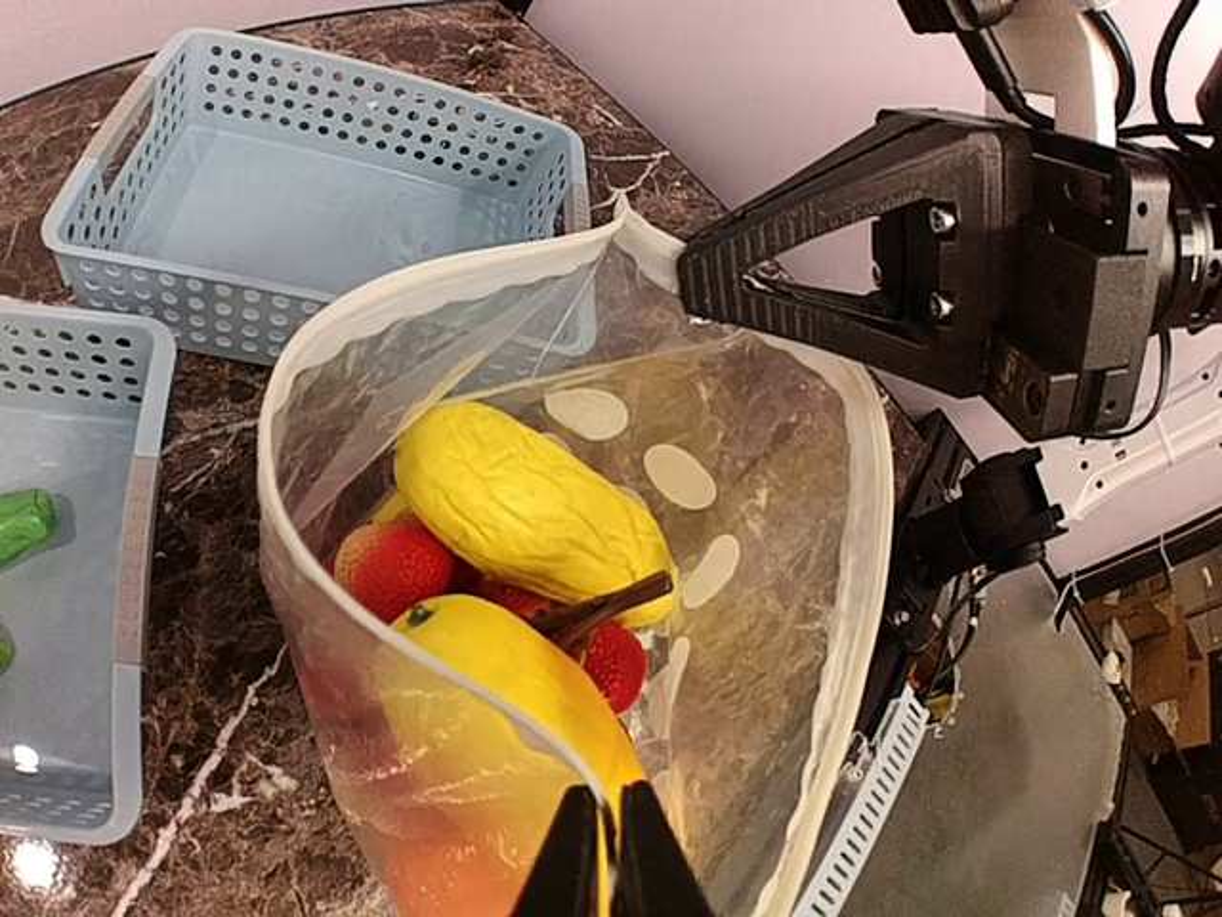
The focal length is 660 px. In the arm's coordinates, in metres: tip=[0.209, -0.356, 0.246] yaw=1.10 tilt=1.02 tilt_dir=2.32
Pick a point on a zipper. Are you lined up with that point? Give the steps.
Zipper: at (863, 574)
Where the gripper would land if lowered straight down: (367, 791)
Gap right in the image ≈ 0.081 m
Gap up in the image ≈ 0.053 m
Image right, in the arm's axes = (cos(yaw), sin(yaw)) = (cos(1.10), sin(1.10)) = (0.454, 0.891)
Image up, in the arm's axes = (-sin(yaw), cos(yaw)) = (-0.891, 0.454)
Move = gap right * image right + gap up * image up = 0.081 * (0.454, 0.891) + 0.053 * (-0.891, 0.454) = (-0.010, 0.096) m
Goal = tip + move = (0.209, -0.356) + (-0.010, 0.096) = (0.199, -0.260) m
Length of the move = sqrt((-0.010)^2 + 0.096^2) = 0.097 m
Lined up (within 0.02 m)? 0.097 >= 0.02, so no
